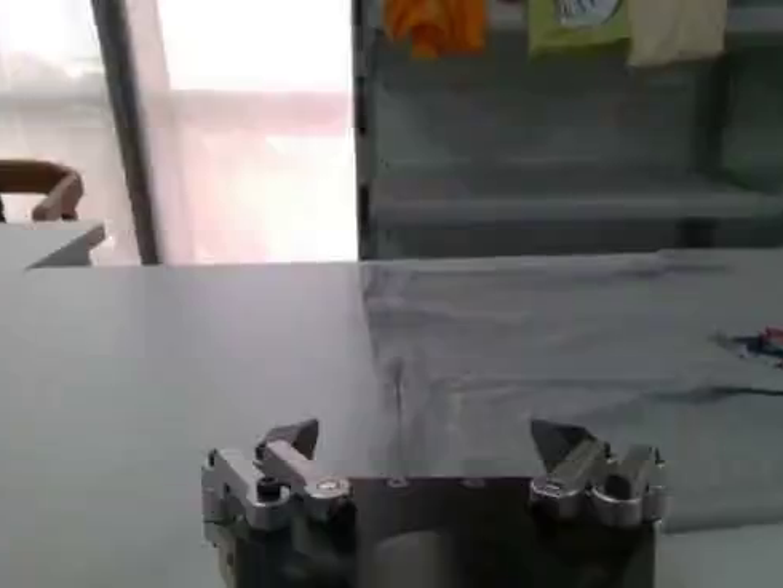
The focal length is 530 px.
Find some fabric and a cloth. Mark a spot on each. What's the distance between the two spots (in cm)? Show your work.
Fabric: at (678, 27), depth ≈ 98.6 cm
Cloth: at (441, 24), depth ≈ 94.4 cm
Gap across the image ≈ 45.1 cm
Depth gap = 98.6 − 94.4 = 4.2 cm
Distance = √(gap across the image² + depth gap²) = √(45.1² + 4.2²) = 45.3 cm
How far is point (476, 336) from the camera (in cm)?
40.4
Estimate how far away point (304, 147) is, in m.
1.574
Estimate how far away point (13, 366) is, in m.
0.364
